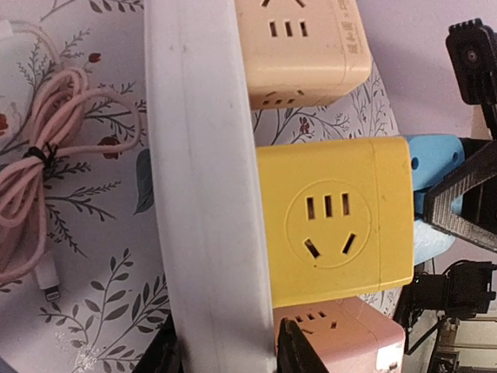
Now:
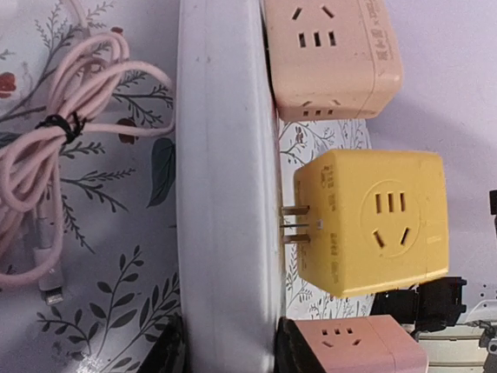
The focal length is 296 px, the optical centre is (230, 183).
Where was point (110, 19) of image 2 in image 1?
[88, 46]
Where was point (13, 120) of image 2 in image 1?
[8, 153]
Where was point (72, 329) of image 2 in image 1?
[70, 321]
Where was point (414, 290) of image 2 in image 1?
[446, 275]
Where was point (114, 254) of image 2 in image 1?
[105, 257]
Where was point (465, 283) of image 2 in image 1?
[495, 267]
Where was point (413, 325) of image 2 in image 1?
[443, 312]
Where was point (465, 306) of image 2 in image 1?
[495, 293]
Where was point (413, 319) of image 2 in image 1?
[442, 306]
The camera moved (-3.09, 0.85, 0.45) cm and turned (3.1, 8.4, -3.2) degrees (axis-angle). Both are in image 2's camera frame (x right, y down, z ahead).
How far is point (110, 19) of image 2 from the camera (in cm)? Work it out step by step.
In image 1: (88, 46)
Lens distortion: too large to triangulate
Depth by eye ≈ 11.4 cm
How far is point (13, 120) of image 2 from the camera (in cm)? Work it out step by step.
In image 1: (8, 153)
Lens distortion: too large to triangulate
Depth by eye ≈ 8.1 cm
